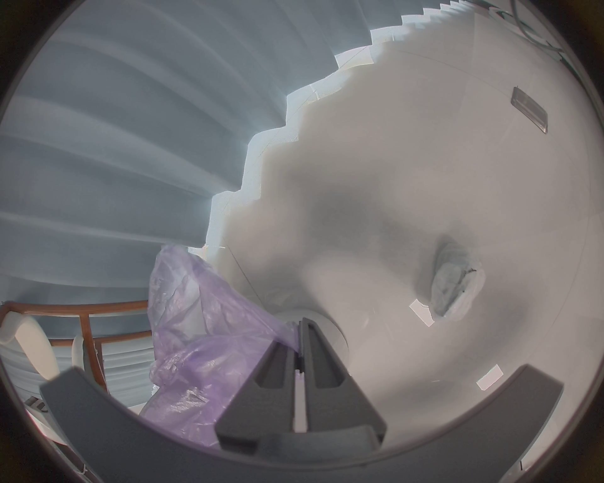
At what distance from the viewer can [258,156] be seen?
1.376 feet

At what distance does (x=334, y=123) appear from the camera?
31.1cm

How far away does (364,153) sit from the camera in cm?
27.5

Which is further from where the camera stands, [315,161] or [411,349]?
[315,161]

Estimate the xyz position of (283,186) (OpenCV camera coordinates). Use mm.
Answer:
(-41, -127, 363)

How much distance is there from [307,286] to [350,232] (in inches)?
5.20

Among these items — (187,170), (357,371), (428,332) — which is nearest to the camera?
(428,332)

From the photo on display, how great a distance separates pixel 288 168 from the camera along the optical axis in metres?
0.360

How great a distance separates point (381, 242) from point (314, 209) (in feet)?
0.462

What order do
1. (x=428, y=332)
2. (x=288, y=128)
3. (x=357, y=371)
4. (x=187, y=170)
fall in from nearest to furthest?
1. (x=428, y=332)
2. (x=357, y=371)
3. (x=187, y=170)
4. (x=288, y=128)

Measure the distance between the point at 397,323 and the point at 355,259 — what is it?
129mm

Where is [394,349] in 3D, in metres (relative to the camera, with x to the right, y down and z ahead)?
(0.156, 0.179, 0.216)

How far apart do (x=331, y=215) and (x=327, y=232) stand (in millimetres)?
33

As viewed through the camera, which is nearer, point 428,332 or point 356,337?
point 428,332

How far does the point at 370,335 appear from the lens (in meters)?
0.242

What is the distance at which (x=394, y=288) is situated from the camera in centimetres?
23.4

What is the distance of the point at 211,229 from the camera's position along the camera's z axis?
47.9cm

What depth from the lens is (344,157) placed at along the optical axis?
0.295 metres

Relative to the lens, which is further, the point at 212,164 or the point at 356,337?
the point at 212,164

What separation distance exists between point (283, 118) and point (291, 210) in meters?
0.251

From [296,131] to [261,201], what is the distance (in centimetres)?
19.9

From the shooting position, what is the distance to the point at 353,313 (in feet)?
0.861

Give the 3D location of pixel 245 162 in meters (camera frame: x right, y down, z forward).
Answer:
(-0.167, -0.240, 0.445)
